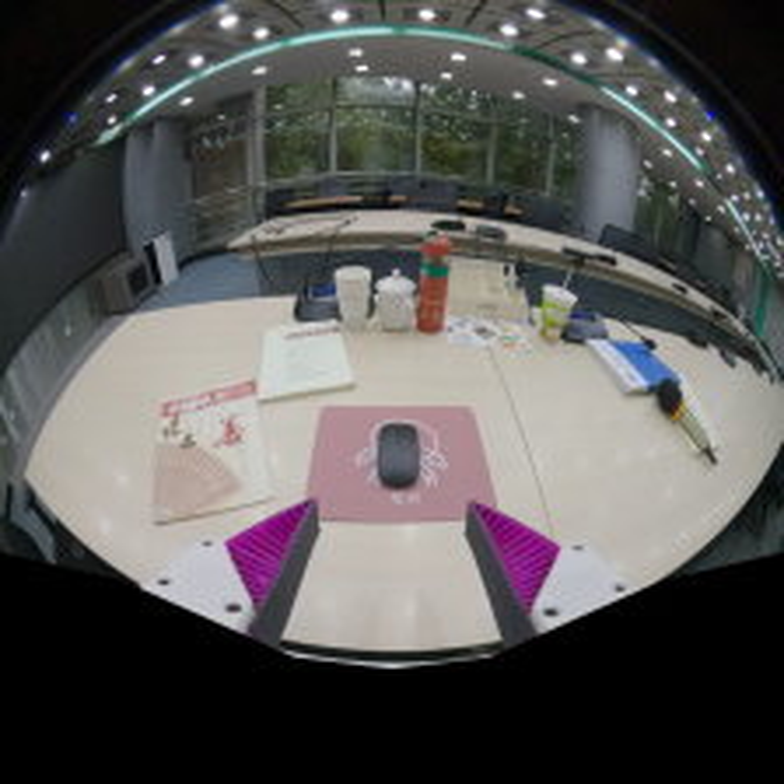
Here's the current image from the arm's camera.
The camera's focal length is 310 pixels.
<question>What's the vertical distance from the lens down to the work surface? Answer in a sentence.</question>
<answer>It's 37.0 cm up.</answer>
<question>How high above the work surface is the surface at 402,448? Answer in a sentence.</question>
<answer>It's 3.3 cm up.</answer>
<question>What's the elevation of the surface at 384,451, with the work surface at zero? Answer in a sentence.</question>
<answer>Its height is 3.2 cm.</answer>
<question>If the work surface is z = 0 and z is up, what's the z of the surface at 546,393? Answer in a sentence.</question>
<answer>It's 0.0 cm up.</answer>
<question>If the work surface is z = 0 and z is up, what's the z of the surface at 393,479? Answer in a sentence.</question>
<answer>It's 1.9 cm up.</answer>
